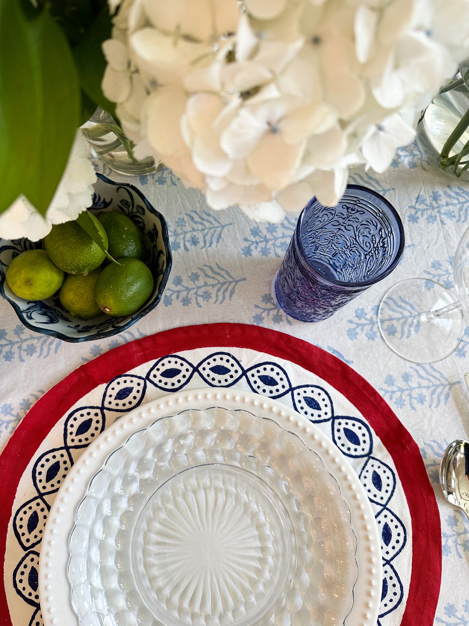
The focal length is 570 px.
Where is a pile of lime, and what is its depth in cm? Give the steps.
Position in the image: (86, 268)
Edges: (6, 274), (146, 266)
Apparent size = sqrt((146 - 6)^2 + (274 - 266)^2) = 140 px
Actual size ≈ 10.5 cm
Depth = focal length * actual size / apparent size = 570 * 10.5 / 140 = 42.8 cm
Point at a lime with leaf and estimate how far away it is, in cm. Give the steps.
Position in the image: (76, 247)
Edges: (45, 247), (107, 246)
Apparent size = sqrt((107 - 45)^2 + (247 - 246)^2) = 62 px
Actual size ≈ 4.4 cm
Depth = focal length * actual size / apparent size = 570 * 4.4 / 62 = 40.5 cm
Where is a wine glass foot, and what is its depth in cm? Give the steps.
Position in the image: (417, 322)
Edges: (390, 288), (450, 353)
Apparent size = sqrt((450 - 390)^2 + (353 - 288)^2) = 88 px
Actual size ≈ 8.3 cm
Depth = focal length * actual size / apparent size = 570 * 8.3 / 88 = 53.8 cm
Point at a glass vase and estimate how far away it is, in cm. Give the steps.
Position in the image: (115, 146)
Edges: (87, 121), (151, 173)
Apparent size = sqrt((151 - 87)^2 + (173 - 121)^2) = 82 px
Actual size ≈ 6.6 cm
Depth = focal length * actual size / apparent size = 570 * 6.6 / 82 = 45.9 cm
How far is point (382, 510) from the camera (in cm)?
47.9
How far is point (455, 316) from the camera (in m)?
0.546
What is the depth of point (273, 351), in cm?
50.5
